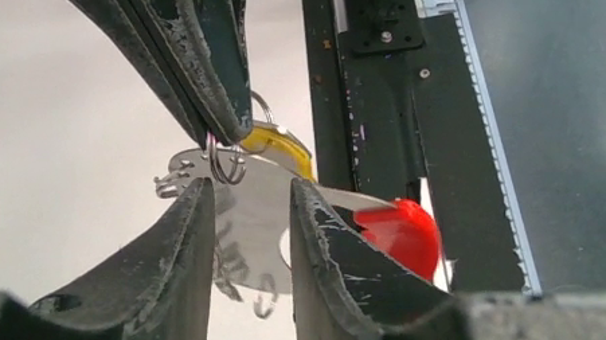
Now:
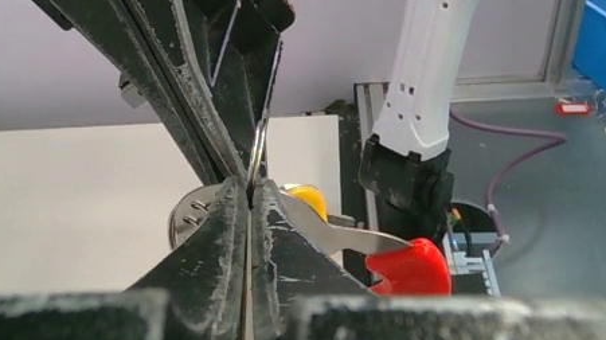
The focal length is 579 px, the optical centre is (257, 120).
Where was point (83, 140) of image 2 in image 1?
out of view
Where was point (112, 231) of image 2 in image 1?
[46, 12]
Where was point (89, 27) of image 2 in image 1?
moved
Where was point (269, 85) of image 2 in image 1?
moved
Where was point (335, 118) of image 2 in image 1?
out of view
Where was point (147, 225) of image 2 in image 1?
hidden
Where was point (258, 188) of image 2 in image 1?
on the gripper
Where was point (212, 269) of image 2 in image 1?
on the gripper
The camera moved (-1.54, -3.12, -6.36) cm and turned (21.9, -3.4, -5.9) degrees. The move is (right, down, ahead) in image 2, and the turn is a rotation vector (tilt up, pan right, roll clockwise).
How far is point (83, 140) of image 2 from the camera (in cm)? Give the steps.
Match in image 1: out of view, so can't triangulate
Estimated depth ~ 92.1 cm
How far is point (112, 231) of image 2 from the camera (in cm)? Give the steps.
Match in image 1: (46, 12)
Lens distortion: small
With the camera's turn undone = (46, 12) rotated by (-21.9, 3.4, 5.9) degrees = (86, 217)
Parallax in x = 86 - 112 = -26 px
Pixels from centre = 86 - 257 = -171 px
Depth = (focal length * move right - pixels from centre * move ahead) / parallax = (579 * (-1.54) - (-171) * (-6.36)) / (-26) = (-891.66 - 1087.56) / (-26) = -1979.22 / (-26) = 76.1 cm
